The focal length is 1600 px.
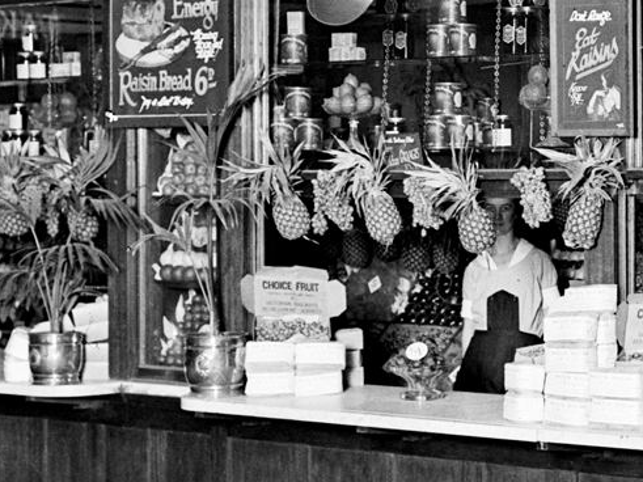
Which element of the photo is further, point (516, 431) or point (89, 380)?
point (89, 380)

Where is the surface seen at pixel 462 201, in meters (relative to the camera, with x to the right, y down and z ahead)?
(0.52, -0.15, 5.87)

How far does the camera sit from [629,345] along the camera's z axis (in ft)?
17.3

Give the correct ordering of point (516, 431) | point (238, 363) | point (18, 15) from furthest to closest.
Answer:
point (18, 15) → point (238, 363) → point (516, 431)

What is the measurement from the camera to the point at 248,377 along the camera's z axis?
6088 mm

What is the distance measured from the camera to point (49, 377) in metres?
6.54

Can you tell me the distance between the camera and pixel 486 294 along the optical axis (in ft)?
22.7

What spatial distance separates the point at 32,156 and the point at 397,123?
1663 mm

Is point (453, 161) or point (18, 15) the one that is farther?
point (18, 15)

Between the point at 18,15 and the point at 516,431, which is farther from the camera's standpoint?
the point at 18,15

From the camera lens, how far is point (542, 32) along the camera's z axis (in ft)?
20.0

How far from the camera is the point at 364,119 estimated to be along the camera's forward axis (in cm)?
653

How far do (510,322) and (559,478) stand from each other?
1704mm

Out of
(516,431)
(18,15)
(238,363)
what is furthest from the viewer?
(18,15)

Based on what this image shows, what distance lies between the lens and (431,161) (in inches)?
237

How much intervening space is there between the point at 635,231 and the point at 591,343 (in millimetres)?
647

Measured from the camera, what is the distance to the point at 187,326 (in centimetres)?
660

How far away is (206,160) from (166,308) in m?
0.71

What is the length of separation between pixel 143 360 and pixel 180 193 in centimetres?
73

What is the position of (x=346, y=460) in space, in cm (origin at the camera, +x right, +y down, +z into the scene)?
(9, 79, 574)

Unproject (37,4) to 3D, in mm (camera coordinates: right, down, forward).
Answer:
(-1244, -1036, 7060)

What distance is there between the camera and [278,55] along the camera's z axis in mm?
6424

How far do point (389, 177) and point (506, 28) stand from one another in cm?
75
